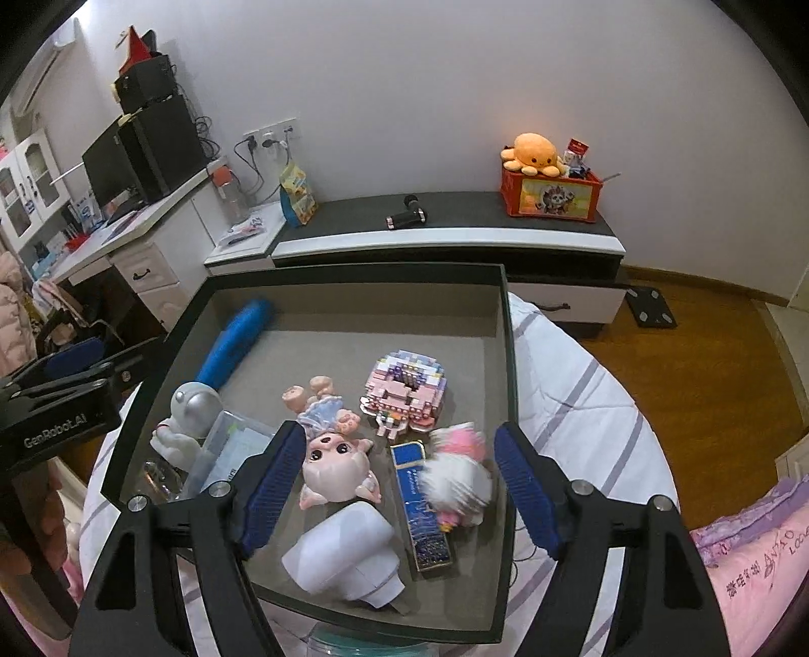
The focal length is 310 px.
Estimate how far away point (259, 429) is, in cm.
18.1
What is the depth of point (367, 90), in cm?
79.0
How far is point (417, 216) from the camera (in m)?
0.912
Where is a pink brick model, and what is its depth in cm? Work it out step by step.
Pixel: (405, 386)
Edges: (388, 438), (418, 354)
Apparent span = sqrt((418 - 388)**2 + (438 - 354)**2) = 89 px
Physical span ~ 6.0 cm
Depth = focal length * physical span / apparent span = 310 * 6.0 / 89 = 20.9 cm
